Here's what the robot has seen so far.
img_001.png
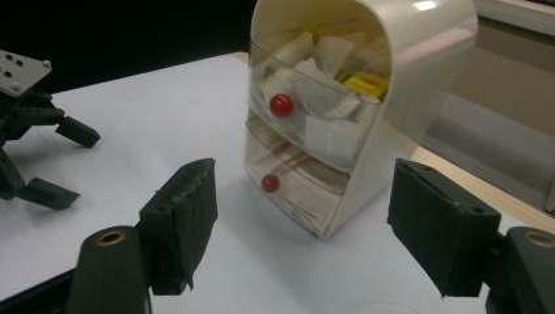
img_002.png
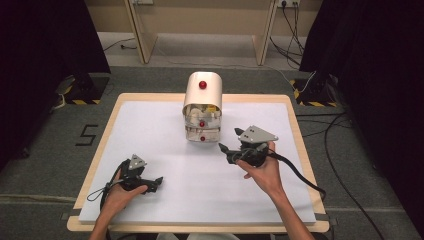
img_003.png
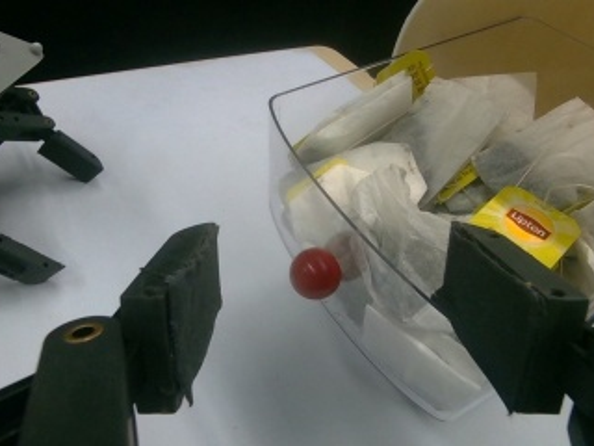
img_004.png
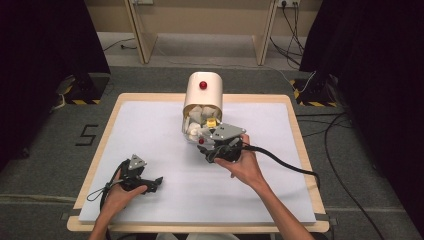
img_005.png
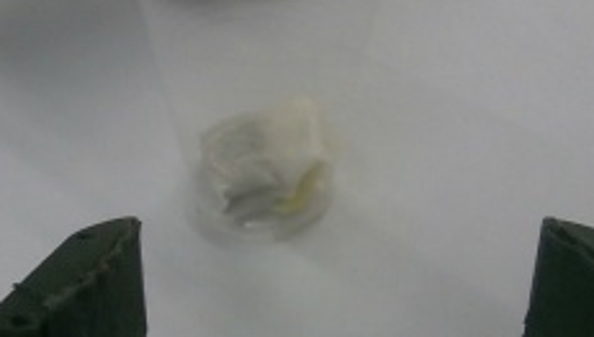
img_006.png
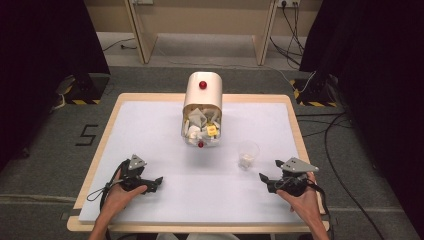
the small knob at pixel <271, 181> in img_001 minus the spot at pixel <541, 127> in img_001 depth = -103.0 centimeters
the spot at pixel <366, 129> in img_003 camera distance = 18.0 centimeters
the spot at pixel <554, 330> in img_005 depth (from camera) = 8.8 centimeters
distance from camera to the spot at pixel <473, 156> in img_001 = 168.1 centimeters
